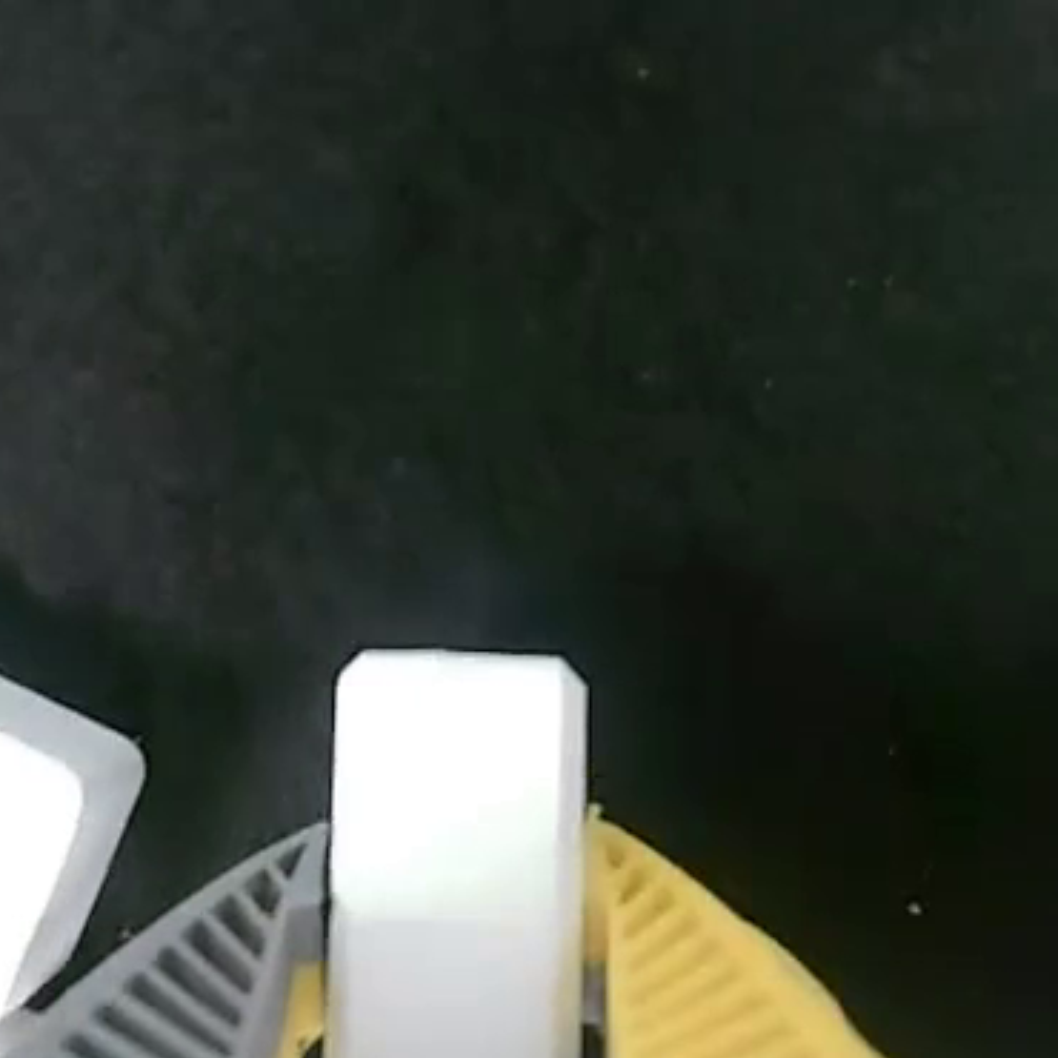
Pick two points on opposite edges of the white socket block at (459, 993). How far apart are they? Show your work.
Actual size ≈ 2.1 cm
Endpoints: (330, 991), (579, 996)
Size in the image = √((579 − 330)² + (996 − 991)²) = 249 px
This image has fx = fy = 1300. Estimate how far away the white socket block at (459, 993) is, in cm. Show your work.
Depth = focal length × actual size ÷ size in the image = 1300 × 2.1 ÷ 249 = 11.0 cm
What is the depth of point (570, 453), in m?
0.133
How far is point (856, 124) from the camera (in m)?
0.125
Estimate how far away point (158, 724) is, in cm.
14.3
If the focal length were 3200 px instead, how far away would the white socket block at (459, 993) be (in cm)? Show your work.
Depth = focal length × actual size ÷ size in the image = 3200 × 2.1 ÷ 249 = 27.0 cm
